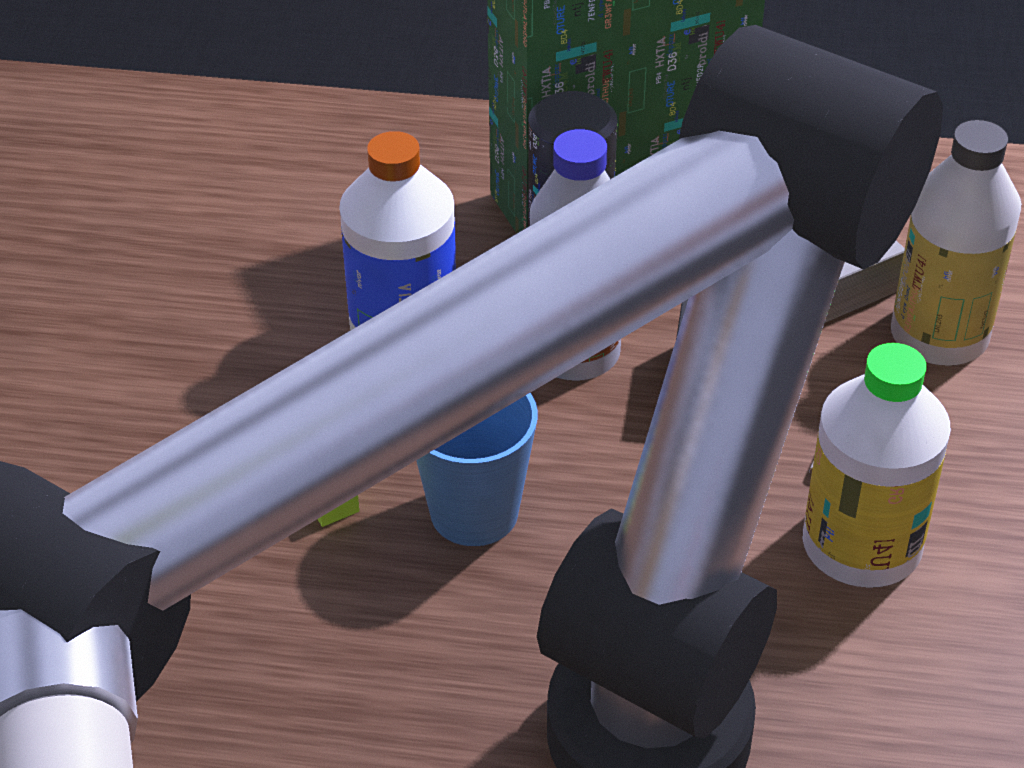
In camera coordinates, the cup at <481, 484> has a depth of 42 in.
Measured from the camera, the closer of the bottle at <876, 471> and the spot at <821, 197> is the spot at <821, 197>.
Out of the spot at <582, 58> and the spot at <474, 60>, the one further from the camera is the spot at <474, 60>.
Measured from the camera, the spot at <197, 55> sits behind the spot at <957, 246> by 58 in.
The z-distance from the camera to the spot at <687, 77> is 49 in.
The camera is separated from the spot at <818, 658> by 41 in.
